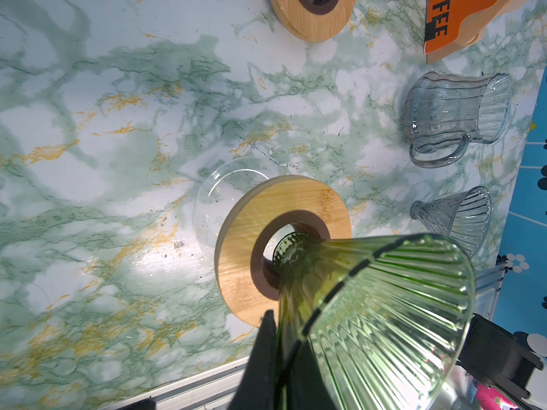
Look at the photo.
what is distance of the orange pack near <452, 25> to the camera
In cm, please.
Close to 27.9cm.
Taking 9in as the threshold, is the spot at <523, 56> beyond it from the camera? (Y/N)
Y
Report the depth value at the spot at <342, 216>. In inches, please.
The camera is 6.5in from the spot at <342, 216>.
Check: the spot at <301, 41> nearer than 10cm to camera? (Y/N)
N
